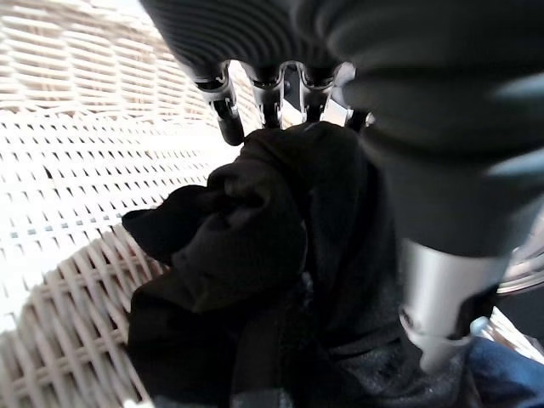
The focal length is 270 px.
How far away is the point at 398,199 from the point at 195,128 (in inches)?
8.97

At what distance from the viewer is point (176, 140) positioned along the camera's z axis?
0.734ft

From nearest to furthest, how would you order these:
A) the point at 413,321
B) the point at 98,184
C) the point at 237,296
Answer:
1. the point at 413,321
2. the point at 237,296
3. the point at 98,184

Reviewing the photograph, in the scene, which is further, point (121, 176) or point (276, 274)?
point (121, 176)

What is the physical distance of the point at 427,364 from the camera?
0.297ft

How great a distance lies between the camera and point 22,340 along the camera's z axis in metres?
0.098

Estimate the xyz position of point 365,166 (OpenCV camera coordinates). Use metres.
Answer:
(0.034, -0.021, 0.104)

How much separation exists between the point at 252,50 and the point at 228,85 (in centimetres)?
5.0

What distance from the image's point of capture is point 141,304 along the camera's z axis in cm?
10.7

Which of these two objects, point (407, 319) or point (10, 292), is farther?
point (10, 292)

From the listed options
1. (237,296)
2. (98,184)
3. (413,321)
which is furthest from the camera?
(98,184)

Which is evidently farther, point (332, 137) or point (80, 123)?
point (80, 123)

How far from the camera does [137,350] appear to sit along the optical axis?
0.104 meters

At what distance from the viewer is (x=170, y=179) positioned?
19.3 cm

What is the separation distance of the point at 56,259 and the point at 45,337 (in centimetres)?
3.5

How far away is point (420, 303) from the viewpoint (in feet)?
0.240

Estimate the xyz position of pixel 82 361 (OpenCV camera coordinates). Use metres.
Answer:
(-0.076, 0.055, 0.103)

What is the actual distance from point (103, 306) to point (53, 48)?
0.150m

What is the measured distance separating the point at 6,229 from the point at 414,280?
0.164 meters

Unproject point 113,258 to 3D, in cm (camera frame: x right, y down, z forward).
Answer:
(-8.3, 2.0, 13.4)

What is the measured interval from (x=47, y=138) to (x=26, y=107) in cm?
2.4

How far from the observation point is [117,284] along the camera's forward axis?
0.420 feet

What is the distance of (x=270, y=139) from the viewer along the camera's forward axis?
0.117 meters
